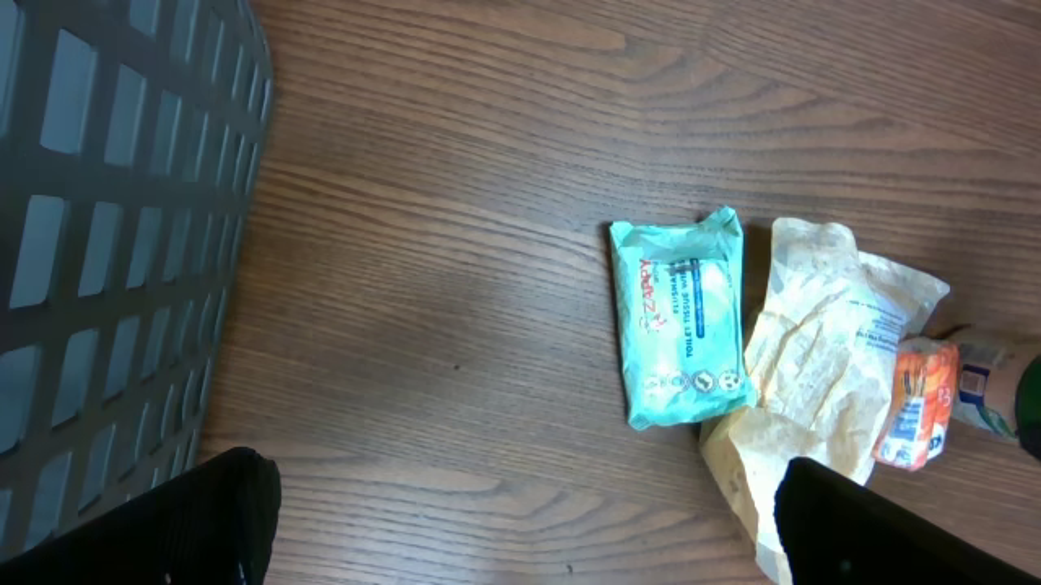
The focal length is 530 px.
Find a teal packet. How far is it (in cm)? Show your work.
Pixel: (677, 260)
Endpoints: (676, 226), (693, 421)
Apparent size = √((693 − 676)² + (421 − 226)²) = 196 px
True size ≈ 11.9 cm
Depth = focal length × true size ÷ apparent size = 530 × 11.9 ÷ 196 = 32.2 cm
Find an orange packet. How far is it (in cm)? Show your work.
Pixel: (913, 437)
Endpoints: (903, 466), (934, 342)
Apparent size = √((934 − 903)² + (466 − 342)²) = 128 px
True size ≈ 7.8 cm
Depth = focal length × true size ÷ apparent size = 530 × 7.8 ÷ 128 = 32.3 cm
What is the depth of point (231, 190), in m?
0.259
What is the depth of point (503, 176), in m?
0.316
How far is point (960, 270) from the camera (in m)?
0.356
